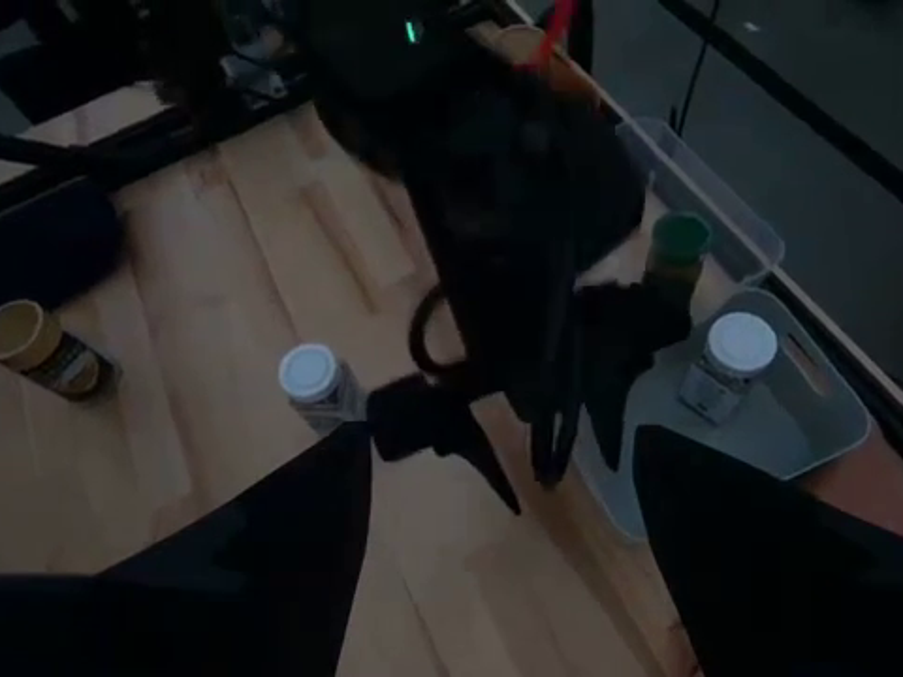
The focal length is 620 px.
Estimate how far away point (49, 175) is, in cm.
72.2
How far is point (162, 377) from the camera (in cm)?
60.2
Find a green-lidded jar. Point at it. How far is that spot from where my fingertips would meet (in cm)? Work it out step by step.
Where the fingertips would meet: pixel (515, 447), depth ≈ 10.9 cm
Green-lidded jar: pixel (681, 237), depth ≈ 46.8 cm
Forward = object depth − fingertip depth = 46.8 − 10.9 = 35.9 cm
Right of the fingertips ≈ 16.2 cm
Down from the fingertips ≈ -9.9 cm
Straight-line distance = √(forward² + right² + down²) = √(35.9² + 16.2² + (-9.9)²) = 40.6 cm
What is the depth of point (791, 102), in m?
1.715
